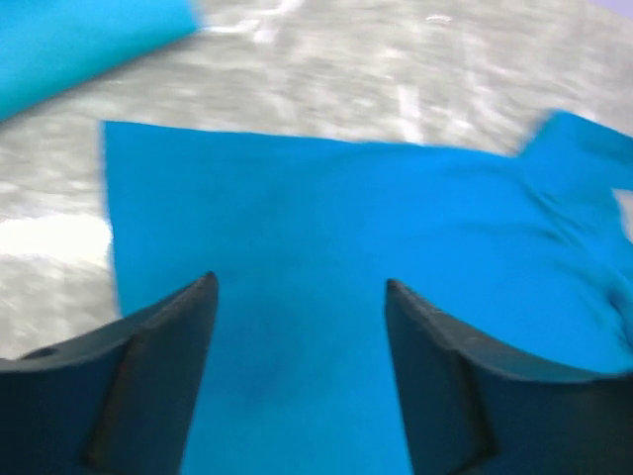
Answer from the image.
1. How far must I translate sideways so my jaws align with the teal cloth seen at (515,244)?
It's 214 mm right.
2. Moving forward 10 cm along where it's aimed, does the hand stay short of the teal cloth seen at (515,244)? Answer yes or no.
yes
